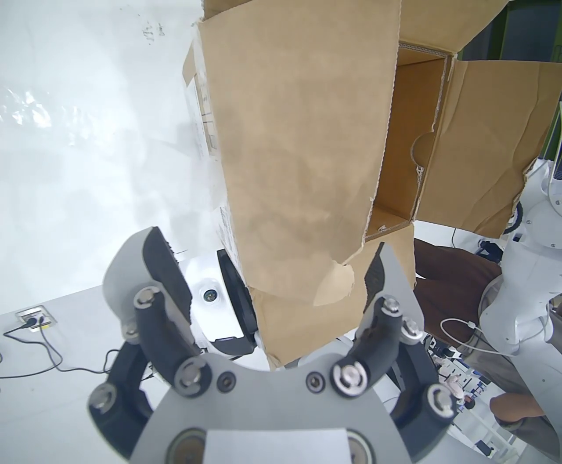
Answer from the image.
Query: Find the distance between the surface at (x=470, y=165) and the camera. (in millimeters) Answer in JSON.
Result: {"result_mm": 264}
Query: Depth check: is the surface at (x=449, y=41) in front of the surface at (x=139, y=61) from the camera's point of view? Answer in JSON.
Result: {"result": true}
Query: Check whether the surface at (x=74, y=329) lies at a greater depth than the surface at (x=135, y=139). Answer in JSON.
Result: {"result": true}
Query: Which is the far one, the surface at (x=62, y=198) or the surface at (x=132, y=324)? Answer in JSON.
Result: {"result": "surface at (x=62, y=198)"}
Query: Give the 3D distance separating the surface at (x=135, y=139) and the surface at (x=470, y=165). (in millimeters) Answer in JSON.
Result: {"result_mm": 446}
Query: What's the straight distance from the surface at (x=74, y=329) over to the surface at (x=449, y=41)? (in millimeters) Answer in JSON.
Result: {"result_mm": 1497}
